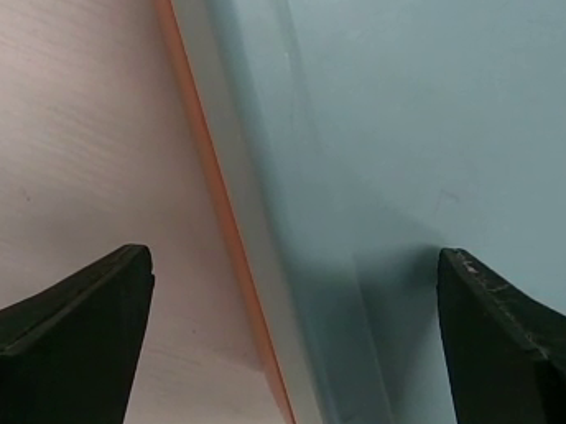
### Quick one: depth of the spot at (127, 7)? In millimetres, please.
255 millimetres

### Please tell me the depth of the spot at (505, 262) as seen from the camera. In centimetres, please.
15.0 centimetres

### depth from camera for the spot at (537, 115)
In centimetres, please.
14.3 centimetres

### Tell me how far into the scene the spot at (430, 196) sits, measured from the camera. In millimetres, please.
141 millimetres

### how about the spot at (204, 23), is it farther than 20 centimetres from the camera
no

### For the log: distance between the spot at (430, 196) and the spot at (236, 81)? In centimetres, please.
4.9 centimetres

